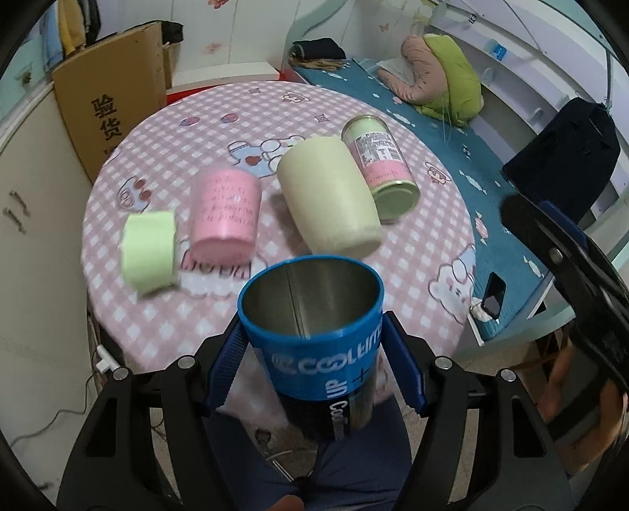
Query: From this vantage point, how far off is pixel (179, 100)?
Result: 33.3 cm
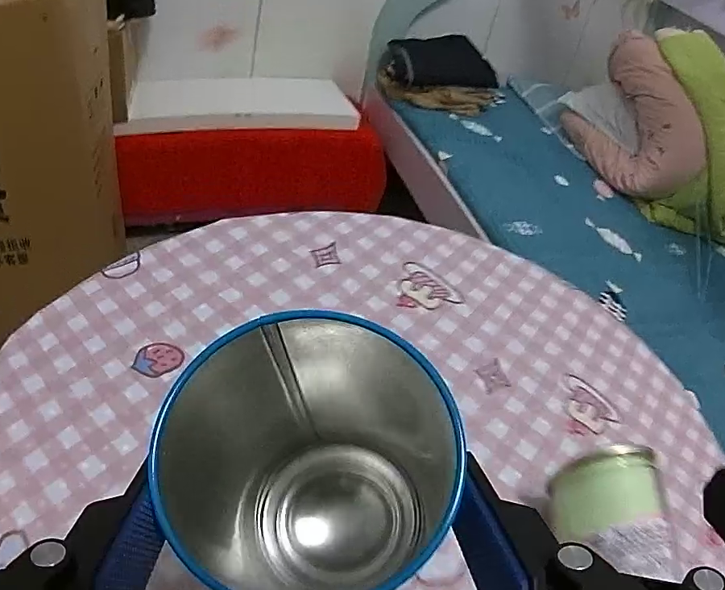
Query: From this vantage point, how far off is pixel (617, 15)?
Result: 155.8 cm
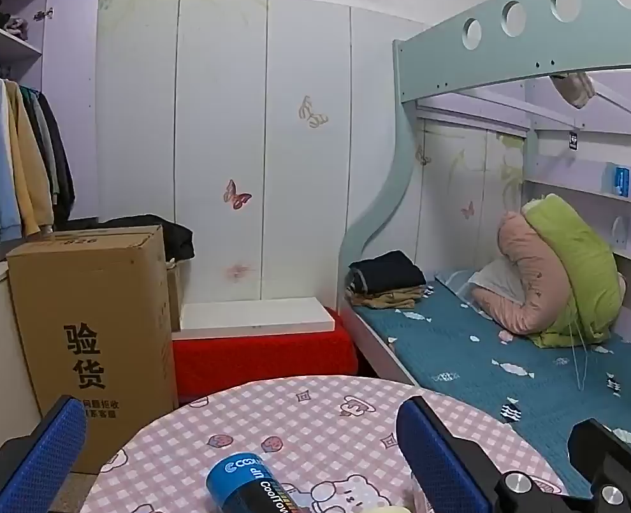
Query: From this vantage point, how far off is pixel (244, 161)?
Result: 167.1 cm
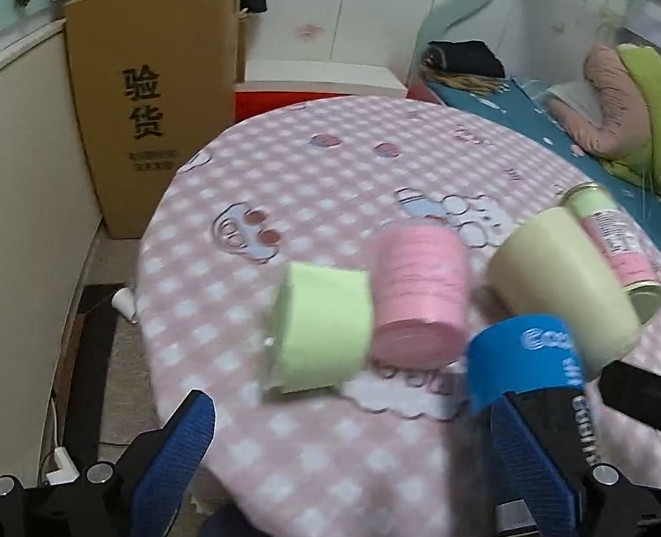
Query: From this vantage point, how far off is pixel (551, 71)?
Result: 160.6 cm
